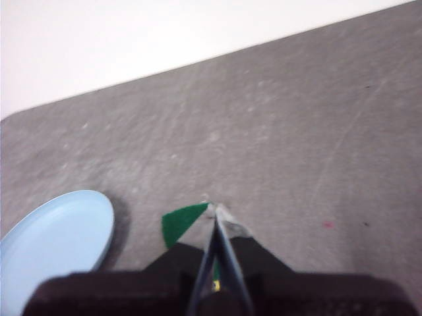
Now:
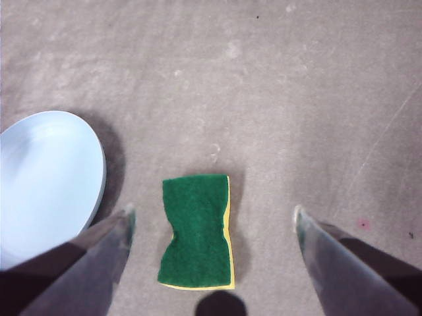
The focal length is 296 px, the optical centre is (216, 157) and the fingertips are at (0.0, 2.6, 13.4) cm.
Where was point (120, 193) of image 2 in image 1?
[125, 245]
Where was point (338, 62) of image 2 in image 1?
[288, 130]
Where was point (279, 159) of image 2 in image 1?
[255, 194]
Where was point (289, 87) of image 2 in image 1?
[256, 150]
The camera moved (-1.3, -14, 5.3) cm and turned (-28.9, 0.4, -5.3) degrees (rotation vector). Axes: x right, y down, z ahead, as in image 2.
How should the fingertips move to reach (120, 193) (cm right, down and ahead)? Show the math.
Match in image 1: (125, 245)
Lens distortion: small
Without the rotation = (125, 245) rotated by (28.9, -0.4, 5.3) degrees = (123, 84)
Parallax in y = 84 - 193 = -109 px
Pixels from centre = 84 - 157 = -73 px
Depth = (focal length * move down - pixels from centre * move ahead) / parallax = (296 * (-14) - (-73) * 5.3) / (-109) = (-4144 - (-386.9)) / (-109) = -3757.1 / (-109) = 34.5 cm
Right of the camera = (x - centre x) * depth / focal length = (120 - 216) * 34.5 / 296 = -11.2 cm
Down from the camera = (y - centre y) * depth / focal length = (193 - 157) * 34.5 / 296 = 4.2 cm
From the fingertips = (right, down, depth) - fingertips = (-11.2, 4.2, 34.5) - (0.0, 2.6, 13.4) = (-11.2, 1.6, 21.1) cm
Between the fingers? no
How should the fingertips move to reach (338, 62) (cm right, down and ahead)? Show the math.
Match in image 1: (288, 130)
Lens distortion: small
Without the rotation = (288, 130) rotated by (28.9, -0.4, 5.3) degrees = (310, -34)
Parallax in y = -34 - 62 = -96 px
Pixels from centre = -34 - 157 = -191 px
Depth = (focal length * move down - pixels from centre * move ahead) / parallax = (296 * (-14) - (-191) * 5.3) / (-96) = (-4144 - (-1012.3)) / (-96) = -3131.7 / (-96) = 32.6 cm
Right of the camera ≈ 13.3 cm
Down from the camera ≈ -10.3 cm
From the fingertips = (right, down, depth) - fingertips = (13.3, -10.3, 32.6) - (0.0, 2.6, 13.4) = (13.3, -12.9, 19.2) cm
Between the fingers? no
